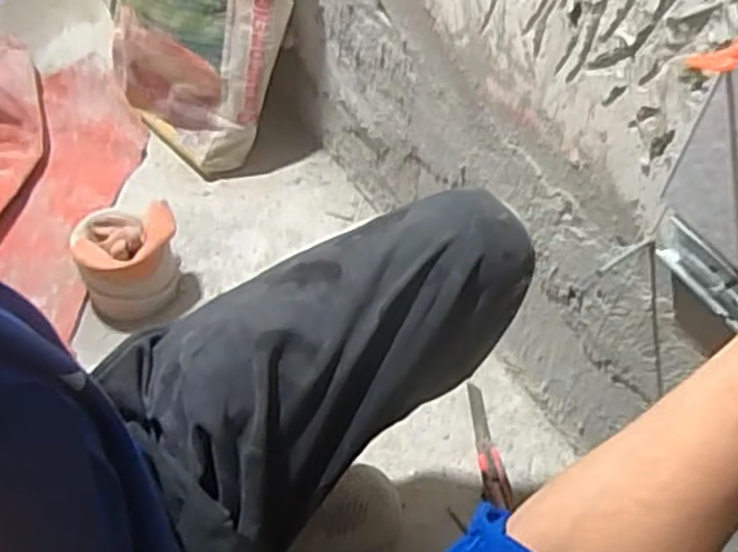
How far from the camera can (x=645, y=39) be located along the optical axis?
542 mm

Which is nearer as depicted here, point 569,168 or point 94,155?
point 569,168

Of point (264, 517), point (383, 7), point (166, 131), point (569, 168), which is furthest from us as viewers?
point (166, 131)

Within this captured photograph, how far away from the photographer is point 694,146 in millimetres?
510

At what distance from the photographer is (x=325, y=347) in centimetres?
53.8

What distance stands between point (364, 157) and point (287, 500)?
0.61m

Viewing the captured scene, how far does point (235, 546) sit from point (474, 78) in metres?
0.49

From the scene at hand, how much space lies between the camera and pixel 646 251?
622mm

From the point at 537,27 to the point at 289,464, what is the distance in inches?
16.19

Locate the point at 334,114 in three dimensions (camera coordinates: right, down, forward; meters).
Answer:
(-0.049, -0.232, 1.090)

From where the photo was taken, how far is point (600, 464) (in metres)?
0.32

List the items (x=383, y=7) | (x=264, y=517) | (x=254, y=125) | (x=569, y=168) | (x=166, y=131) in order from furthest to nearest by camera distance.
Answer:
1. (x=166, y=131)
2. (x=254, y=125)
3. (x=383, y=7)
4. (x=569, y=168)
5. (x=264, y=517)

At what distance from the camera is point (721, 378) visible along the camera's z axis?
303mm

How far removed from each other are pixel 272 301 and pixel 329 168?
2.024ft

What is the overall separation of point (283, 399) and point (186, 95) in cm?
68.2

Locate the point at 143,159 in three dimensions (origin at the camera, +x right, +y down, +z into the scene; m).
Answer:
(-0.344, -0.178, 1.160)

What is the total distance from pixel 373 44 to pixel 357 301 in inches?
18.16

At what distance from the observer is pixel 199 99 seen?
3.545 ft

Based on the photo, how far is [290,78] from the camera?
114.6 centimetres

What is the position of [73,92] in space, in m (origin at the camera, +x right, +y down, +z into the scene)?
(-0.472, -0.292, 1.221)

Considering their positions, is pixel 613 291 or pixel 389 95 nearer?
pixel 613 291

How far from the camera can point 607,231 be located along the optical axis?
2.150ft
